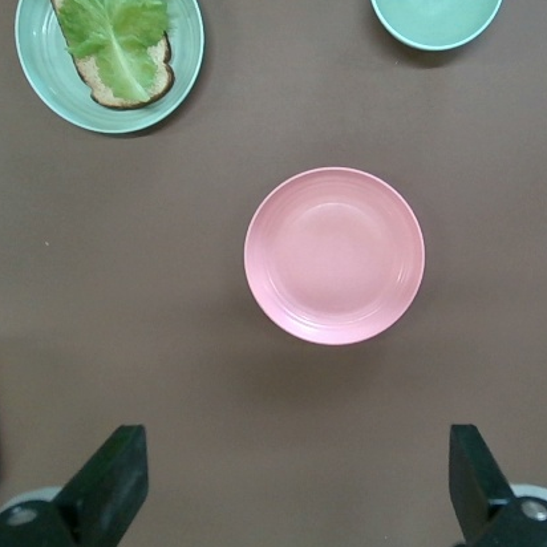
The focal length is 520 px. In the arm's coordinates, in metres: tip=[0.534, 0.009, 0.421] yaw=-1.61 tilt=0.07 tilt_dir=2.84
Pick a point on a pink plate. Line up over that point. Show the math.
Pink plate: pixel (335, 250)
Going straight down, the gripper lands at: (330, 238)
Gap right in the image ≈ 0.006 m
Gap up in the image ≈ -0.013 m
Image right, in the arm's axes = (cos(yaw), sin(yaw)) = (cos(-1.61), sin(-1.61)) = (-0.039, -0.999)
Image up, in the arm's axes = (-sin(yaw), cos(yaw)) = (0.999, -0.039)
Move = gap right × image right + gap up × image up = 0.006 × (-0.039, -0.999) + (-0.013) × (0.999, -0.039) = (-0.013, -0.005) m
Goal = tip + move = (0.534, 0.009) + (-0.013, -0.005) = (0.521, 0.004) m
Length of the move = √((-0.013)² + (-0.005)²) = 0.014 m
Lined up before the move (within 0.02 m)? 0.014 < 0.02, so yes
